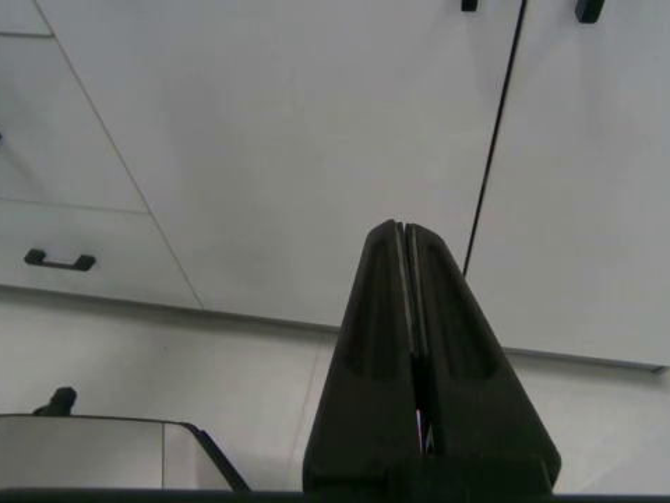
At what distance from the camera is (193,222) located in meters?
0.57

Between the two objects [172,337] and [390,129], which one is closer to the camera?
[390,129]

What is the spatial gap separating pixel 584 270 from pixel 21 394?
884 millimetres

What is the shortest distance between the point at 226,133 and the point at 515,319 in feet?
1.46

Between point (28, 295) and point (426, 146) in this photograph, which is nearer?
point (426, 146)

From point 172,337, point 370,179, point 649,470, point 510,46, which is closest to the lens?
point 510,46

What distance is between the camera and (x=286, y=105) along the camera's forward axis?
1.350 feet

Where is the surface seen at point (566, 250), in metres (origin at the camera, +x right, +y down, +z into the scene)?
(0.260, -0.001, 0.492)

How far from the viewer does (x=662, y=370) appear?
723 millimetres

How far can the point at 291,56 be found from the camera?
375mm

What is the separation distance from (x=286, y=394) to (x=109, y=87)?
51.7 cm

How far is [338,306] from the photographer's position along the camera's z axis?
665 millimetres

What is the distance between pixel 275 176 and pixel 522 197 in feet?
0.83

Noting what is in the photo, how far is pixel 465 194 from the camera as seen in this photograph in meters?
0.46

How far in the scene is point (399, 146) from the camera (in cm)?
42.4

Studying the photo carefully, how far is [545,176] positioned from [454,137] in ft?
0.32

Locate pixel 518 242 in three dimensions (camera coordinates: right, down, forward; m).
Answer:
(0.206, -0.010, 0.496)

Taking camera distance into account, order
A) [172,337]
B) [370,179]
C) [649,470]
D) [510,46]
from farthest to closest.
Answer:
[172,337], [649,470], [370,179], [510,46]

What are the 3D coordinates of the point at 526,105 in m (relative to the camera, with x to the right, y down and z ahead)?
(0.160, -0.121, 0.366)

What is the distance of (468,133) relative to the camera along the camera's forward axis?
39.8cm

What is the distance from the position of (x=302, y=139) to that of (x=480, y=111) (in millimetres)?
166

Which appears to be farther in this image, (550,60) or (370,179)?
(370,179)

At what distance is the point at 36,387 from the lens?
31.43 inches
